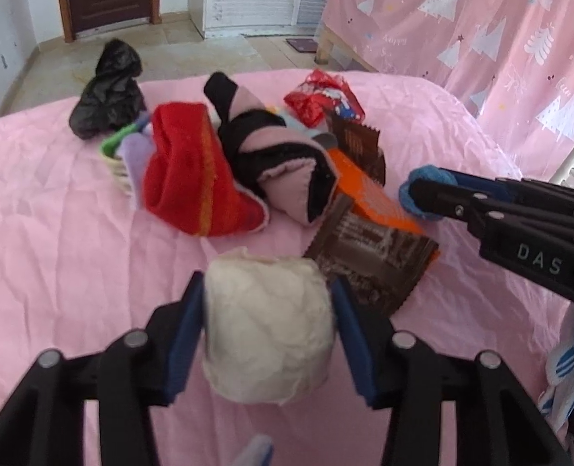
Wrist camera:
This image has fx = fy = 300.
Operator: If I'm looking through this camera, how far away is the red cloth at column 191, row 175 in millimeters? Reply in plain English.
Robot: Looks like 116 mm.
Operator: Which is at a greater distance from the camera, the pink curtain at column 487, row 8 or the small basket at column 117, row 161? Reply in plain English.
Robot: The pink curtain, I'd say.
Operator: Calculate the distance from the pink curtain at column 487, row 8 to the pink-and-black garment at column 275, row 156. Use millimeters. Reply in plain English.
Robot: Around 1448 mm, point to point.
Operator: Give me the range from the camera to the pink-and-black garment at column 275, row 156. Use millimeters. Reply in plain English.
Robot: It's 147 mm away.
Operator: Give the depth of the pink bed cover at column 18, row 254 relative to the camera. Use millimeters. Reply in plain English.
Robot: Roughly 123 mm.
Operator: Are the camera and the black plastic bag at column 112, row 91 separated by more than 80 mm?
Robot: yes
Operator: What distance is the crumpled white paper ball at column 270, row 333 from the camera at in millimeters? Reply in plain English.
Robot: Estimated at 92 mm.
